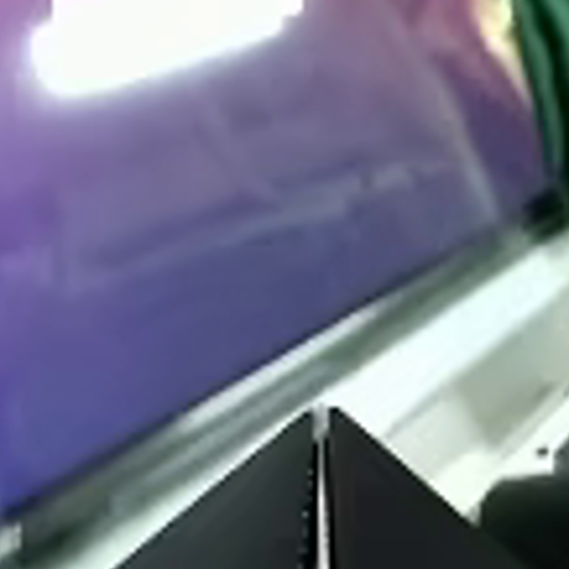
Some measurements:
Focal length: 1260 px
the spot at (x=274, y=54) camera distance (cm):
68.1
the spot at (x=503, y=253) farther than the spot at (x=409, y=461) by (cm):
14.9
Distance (the spot at (x=227, y=274), the spot at (x=503, y=253)) (cm):
28.6
the spot at (x=143, y=305) range from camera (cm):
56.7
